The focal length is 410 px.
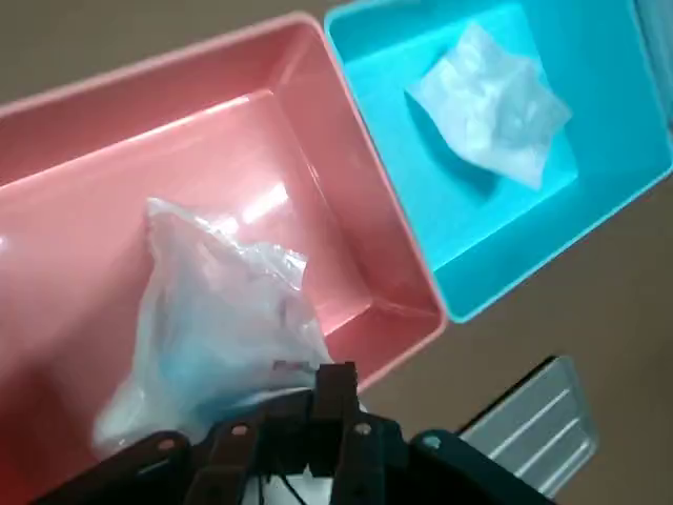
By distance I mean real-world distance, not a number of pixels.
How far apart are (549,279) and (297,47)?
0.399 meters

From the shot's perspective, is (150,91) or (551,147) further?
(551,147)

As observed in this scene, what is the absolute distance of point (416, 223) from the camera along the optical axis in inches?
16.90

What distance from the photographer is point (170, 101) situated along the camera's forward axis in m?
0.292

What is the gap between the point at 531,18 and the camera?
1.538 ft

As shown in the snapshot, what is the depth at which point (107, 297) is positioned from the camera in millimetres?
320

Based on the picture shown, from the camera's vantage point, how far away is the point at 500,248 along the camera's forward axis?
1.431 ft

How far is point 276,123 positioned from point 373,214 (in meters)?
0.128

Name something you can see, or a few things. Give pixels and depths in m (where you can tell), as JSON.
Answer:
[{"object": "wrapped new mask", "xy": [215, 327]}, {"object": "pink box", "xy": [63, 146], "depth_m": 0.278}]

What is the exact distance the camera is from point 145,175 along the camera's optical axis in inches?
12.95

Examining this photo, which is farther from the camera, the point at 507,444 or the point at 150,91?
the point at 507,444

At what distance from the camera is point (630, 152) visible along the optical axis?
44.8 cm

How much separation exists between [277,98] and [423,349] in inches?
11.43

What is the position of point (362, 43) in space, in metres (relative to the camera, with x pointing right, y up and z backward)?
(0.021, 0.197, -0.373)

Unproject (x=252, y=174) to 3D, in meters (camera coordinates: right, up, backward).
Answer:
(-0.077, 0.074, -0.361)

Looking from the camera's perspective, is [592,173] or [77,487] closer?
[77,487]

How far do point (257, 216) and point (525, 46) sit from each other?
37.9 centimetres

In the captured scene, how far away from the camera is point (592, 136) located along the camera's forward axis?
47.3 cm
